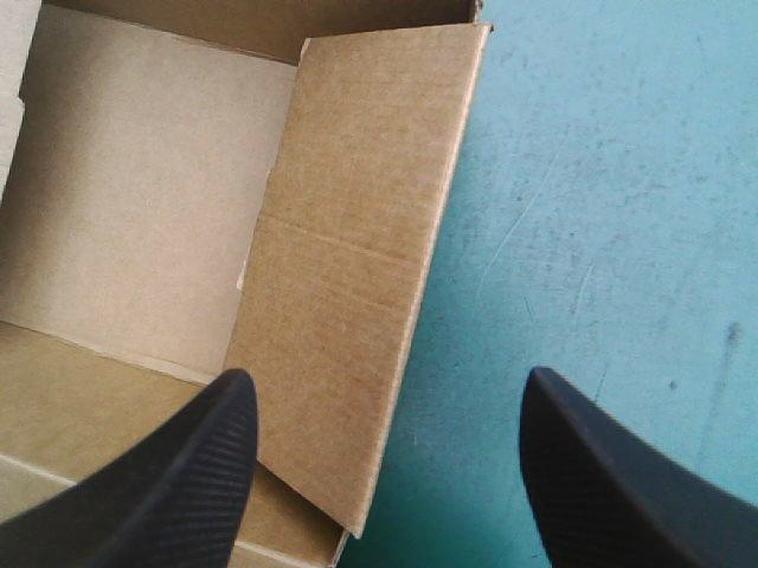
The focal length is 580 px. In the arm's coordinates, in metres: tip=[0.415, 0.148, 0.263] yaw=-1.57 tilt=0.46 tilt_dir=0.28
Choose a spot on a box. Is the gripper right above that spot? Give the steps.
Box: pixel (227, 188)
Where the gripper would land: (410, 369)
Gap right in the image ≈ -0.106 m
Gap up in the image ≈ 0.082 m
Image right, in the arm's axes = (cos(yaw), sin(yaw)) = (cos(-1.57), sin(-1.57)) = (0.001, -1.000)
Image up, in the arm's axes = (-sin(yaw), cos(yaw)) = (1.000, 0.001)
Move = gap right × image right + gap up × image up = -0.106 × (0.001, -1.000) + 0.082 × (1.000, 0.001) = (0.082, 0.106) m
New position = tip + move = (0.415, 0.148) + (0.082, 0.106) = (0.497, 0.254) m
Distance to move = √(0.082² + 0.106²) = 0.134 m
Lined up (within 0.02 m)? 0.134 ≥ 0.02, so no
